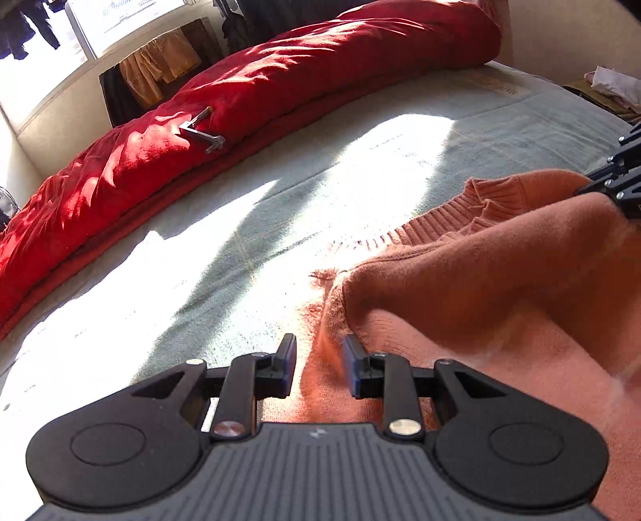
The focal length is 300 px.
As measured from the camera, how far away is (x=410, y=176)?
1.010ft

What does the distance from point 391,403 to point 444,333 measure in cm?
11.8

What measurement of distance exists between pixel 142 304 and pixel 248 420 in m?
0.317

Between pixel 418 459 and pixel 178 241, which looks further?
pixel 178 241

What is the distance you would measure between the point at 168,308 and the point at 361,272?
0.217m

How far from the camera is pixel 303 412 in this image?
0.176 meters

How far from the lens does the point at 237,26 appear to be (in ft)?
3.679

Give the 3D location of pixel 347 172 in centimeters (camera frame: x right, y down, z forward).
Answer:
(3.7, -11.7, 34.3)

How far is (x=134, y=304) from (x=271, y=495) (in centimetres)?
35.5

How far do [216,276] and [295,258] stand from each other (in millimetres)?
89

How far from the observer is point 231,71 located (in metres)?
0.545

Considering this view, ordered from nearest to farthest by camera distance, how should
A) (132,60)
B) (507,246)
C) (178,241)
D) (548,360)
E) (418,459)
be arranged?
(418,459), (548,360), (507,246), (178,241), (132,60)

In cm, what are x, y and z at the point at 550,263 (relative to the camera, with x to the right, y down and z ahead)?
(14.8, -0.4, 14.7)

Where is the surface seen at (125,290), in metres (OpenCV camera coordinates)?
(-0.260, 0.028, 0.343)

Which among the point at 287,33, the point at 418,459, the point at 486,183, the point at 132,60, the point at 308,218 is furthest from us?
the point at 132,60

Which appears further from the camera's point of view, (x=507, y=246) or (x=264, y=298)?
(x=264, y=298)

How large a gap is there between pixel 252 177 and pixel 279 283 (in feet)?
0.685

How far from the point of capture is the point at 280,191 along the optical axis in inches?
14.18

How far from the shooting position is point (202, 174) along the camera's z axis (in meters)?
0.452

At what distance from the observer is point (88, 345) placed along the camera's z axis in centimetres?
30.0

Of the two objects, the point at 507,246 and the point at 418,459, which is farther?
the point at 507,246

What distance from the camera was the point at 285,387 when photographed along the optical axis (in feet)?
0.314

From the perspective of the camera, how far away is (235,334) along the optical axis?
24.6 centimetres
